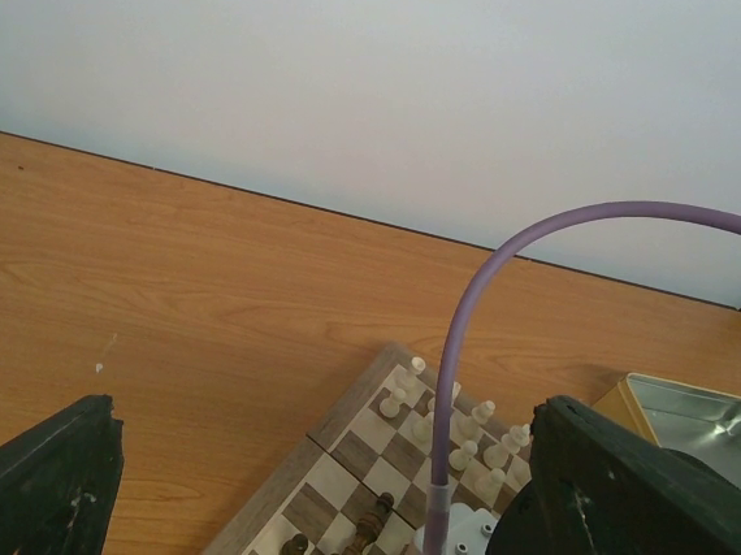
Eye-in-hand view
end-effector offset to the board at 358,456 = 25 millimetres to the right, 244 millimetres down and 218 millimetres forward
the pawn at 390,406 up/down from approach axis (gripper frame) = 232 millimetres down
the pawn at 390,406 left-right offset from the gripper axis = 54 millimetres to the right
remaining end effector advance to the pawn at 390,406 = 261 millimetres
